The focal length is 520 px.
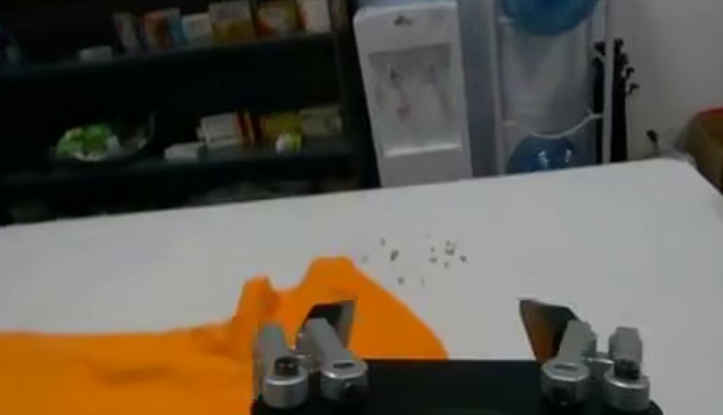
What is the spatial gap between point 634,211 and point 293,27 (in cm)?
148.8

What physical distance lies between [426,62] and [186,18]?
2.899 ft

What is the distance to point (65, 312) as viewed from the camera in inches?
21.05

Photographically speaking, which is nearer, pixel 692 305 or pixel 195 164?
pixel 692 305

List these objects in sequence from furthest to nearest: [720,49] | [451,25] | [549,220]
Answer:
1. [720,49]
2. [451,25]
3. [549,220]

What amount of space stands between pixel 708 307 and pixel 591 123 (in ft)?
4.678

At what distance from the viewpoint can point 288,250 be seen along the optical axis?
55.6cm

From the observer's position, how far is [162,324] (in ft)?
1.589

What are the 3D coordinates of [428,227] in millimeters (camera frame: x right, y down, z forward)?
(72, 20, 544)

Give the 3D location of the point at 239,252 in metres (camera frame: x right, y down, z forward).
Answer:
(-0.129, 0.047, 0.572)

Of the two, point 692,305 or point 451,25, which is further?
point 451,25

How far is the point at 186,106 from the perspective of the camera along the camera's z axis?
204.8cm

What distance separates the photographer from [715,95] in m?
1.737

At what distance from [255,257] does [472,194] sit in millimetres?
250

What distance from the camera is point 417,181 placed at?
165.9 cm

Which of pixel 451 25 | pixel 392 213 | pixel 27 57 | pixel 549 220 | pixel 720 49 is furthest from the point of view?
pixel 27 57

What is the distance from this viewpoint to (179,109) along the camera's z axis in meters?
2.059

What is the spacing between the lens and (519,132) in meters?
1.787

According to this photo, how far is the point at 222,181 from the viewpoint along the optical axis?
83.35 inches

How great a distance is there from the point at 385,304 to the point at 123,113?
197.0 cm

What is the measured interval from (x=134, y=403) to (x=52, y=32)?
80.88 inches

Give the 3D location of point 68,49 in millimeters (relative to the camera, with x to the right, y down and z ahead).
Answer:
(-1104, -601, 2041)

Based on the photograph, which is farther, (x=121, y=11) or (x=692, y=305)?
(x=121, y=11)
